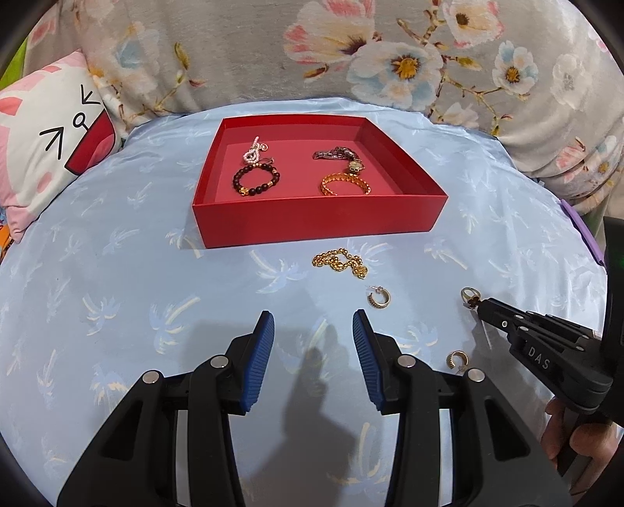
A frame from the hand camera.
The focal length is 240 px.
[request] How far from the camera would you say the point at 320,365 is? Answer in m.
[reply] 0.145 m
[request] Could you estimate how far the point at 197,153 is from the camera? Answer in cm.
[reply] 33.0 cm
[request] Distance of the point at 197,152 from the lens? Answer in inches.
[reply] 13.1 in
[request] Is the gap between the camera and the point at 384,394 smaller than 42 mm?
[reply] no
